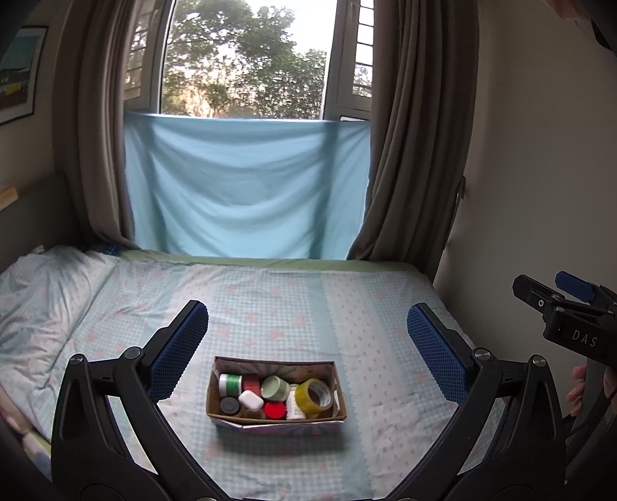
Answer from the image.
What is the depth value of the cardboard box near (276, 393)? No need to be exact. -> 491 mm
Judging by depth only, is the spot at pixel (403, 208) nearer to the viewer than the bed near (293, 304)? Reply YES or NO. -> NO
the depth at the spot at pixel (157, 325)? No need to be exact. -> 657 mm
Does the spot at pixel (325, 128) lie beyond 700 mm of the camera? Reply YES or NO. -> YES
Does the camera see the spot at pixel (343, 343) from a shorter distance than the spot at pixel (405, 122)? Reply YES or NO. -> YES
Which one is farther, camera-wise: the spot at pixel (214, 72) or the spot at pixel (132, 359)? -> The spot at pixel (214, 72)
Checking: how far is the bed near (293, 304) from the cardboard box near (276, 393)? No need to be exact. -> 387 mm
